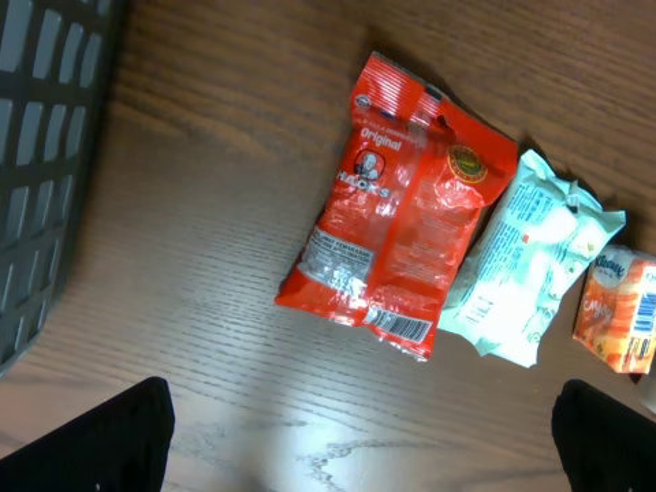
How far is the snack bag at x=397, y=234 from where the picture was taken, in centimetres? Just the number.

26.6

From where this photo was taken, how far away is the spot at x=532, y=115, in centimetres? Just the number.

28.2

Given the spot at x=212, y=402 and the spot at x=448, y=71, return the one farther from the camera.

spot at x=212, y=402

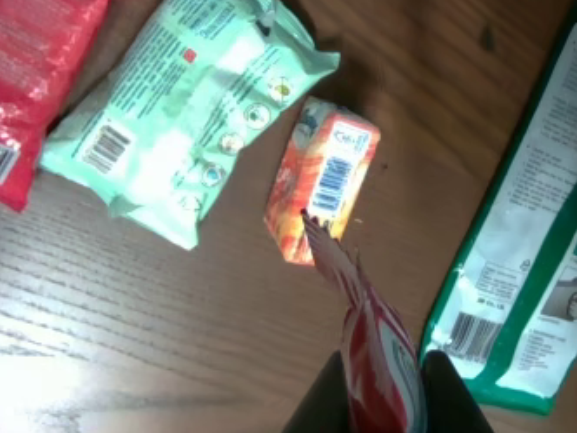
How far is the small orange box at x=325, y=181 from where the picture was taken, in centimetres? Just the number.

26.2

From where this photo was taken, how far away is the spot at x=501, y=272, in centimetres? Just the number.

35.7

Given the spot at x=384, y=350 and the spot at x=82, y=82, return the one farther from the camera.

spot at x=82, y=82

